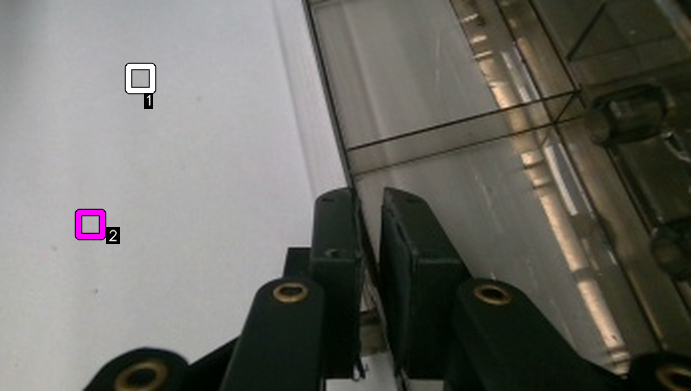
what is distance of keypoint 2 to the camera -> 139mm
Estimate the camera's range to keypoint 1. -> 160mm
